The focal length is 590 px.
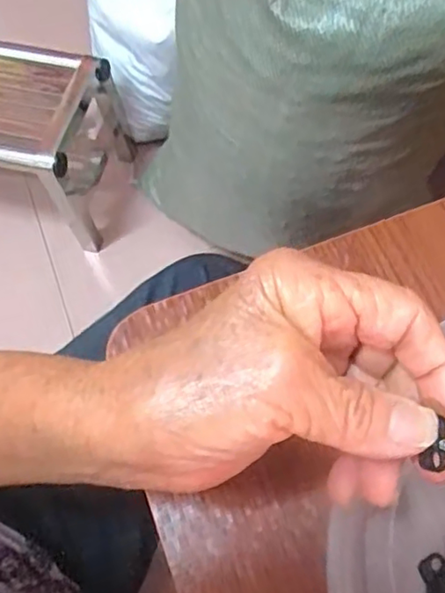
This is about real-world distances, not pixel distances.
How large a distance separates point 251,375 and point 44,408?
7.2cm

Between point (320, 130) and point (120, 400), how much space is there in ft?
1.40

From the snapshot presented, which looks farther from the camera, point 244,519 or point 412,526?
point 244,519

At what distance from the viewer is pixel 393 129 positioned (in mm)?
537

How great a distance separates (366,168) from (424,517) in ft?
1.35

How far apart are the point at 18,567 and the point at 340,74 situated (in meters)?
0.42

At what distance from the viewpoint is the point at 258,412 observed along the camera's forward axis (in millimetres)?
172

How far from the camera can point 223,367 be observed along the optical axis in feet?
0.58

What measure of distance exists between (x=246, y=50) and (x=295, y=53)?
0.167 feet

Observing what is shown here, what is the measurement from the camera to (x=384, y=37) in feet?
1.50

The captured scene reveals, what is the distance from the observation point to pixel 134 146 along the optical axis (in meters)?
0.99

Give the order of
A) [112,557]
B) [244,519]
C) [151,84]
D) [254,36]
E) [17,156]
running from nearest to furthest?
[244,519], [112,557], [254,36], [17,156], [151,84]

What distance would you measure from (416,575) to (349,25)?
0.40 m

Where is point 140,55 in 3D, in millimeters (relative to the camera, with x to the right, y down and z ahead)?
(-113, -342, 869)

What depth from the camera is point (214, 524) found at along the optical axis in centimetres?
28.6

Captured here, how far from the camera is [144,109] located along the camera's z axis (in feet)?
3.06

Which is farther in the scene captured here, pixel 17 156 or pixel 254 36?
pixel 17 156

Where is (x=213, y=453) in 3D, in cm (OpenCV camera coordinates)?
(-0.2, 4.7, 17.8)

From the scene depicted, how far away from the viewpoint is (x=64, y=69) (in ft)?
2.84

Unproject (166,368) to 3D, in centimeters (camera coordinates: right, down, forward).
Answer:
(-1.6, 2.2, 18.1)

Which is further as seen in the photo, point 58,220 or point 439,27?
point 58,220

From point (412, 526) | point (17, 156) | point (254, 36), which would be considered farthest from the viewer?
point (17, 156)

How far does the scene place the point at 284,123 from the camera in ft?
1.85
